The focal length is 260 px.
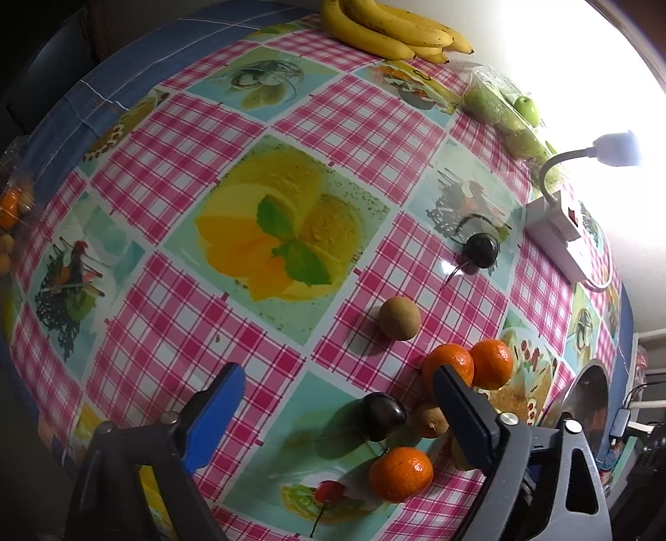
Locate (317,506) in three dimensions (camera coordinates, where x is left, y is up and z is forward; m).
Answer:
(0.013, -0.140, 0.124)

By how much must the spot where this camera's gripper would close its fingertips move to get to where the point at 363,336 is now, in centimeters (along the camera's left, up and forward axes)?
(-1.6, 0.9, 2.2)

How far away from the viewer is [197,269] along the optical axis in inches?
5.43

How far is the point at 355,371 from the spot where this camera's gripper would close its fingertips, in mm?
24

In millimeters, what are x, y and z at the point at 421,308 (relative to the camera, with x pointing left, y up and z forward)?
(-56, -10, 165)

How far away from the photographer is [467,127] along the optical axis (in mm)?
216

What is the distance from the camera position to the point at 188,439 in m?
0.057

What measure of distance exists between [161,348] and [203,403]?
77 mm

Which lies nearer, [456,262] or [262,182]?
[262,182]

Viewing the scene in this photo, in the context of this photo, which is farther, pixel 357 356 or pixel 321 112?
pixel 321 112

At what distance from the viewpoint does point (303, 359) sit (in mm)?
143

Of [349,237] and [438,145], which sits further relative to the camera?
[438,145]

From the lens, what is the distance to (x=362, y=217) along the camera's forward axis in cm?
16.6

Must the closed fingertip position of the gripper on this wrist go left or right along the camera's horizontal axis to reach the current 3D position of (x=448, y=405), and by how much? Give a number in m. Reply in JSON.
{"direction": "right", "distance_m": 0.047}

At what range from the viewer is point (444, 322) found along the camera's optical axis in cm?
16.7

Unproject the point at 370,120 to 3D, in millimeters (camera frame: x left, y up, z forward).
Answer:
(-29, 150, 186)

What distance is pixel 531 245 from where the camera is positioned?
205 mm

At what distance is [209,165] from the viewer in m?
0.150

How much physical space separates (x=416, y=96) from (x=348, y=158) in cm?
14.1

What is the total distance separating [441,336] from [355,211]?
0.104 meters

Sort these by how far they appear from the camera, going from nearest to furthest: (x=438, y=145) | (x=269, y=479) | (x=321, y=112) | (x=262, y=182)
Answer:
(x=269, y=479), (x=262, y=182), (x=321, y=112), (x=438, y=145)

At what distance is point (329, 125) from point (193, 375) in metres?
0.206

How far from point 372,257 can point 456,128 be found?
0.189 m

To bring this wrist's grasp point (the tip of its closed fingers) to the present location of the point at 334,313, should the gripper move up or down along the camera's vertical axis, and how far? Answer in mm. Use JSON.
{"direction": "up", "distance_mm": 22}

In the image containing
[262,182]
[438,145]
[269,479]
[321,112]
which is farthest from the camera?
[438,145]

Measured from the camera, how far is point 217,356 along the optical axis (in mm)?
132

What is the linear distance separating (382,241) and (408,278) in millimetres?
30
